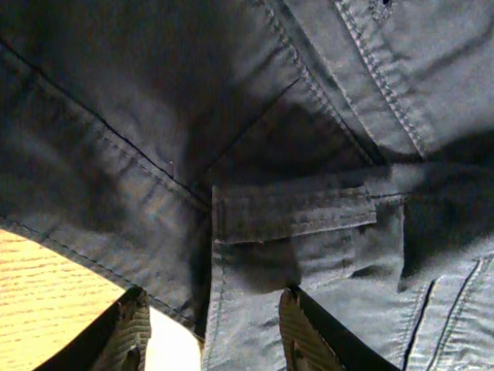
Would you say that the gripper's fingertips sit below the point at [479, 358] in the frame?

no

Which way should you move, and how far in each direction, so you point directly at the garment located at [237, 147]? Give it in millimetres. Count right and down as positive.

(8, -33)

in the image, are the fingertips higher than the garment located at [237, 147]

no

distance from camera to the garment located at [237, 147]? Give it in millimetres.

116

